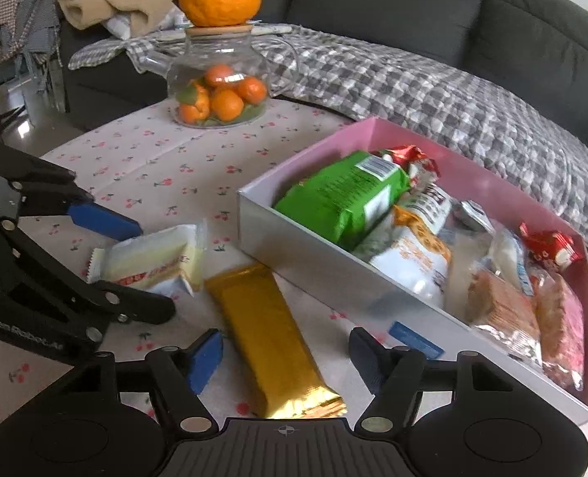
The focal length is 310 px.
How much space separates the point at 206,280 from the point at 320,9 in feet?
3.067

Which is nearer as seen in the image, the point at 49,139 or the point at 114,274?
the point at 114,274

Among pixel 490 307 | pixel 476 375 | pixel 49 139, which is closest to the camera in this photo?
pixel 476 375

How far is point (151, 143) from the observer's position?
1.042ft

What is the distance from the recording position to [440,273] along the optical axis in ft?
0.520

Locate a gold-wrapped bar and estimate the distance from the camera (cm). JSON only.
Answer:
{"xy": [274, 338], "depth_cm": 14.9}

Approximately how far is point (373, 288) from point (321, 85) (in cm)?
31.8

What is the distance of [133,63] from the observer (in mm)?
557

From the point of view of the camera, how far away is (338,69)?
1.226 ft

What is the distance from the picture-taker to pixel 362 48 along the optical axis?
1.570ft

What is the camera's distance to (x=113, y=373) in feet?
0.226

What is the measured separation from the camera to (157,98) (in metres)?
0.555

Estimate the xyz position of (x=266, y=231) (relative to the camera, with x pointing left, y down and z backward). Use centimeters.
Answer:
(1.6, -0.4, -17.4)

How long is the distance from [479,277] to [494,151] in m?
0.219

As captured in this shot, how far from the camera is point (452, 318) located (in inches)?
4.86

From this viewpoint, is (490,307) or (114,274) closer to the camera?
(490,307)

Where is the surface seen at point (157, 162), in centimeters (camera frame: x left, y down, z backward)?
(13.8, -7.9, -28.7)

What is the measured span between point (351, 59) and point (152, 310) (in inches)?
15.91
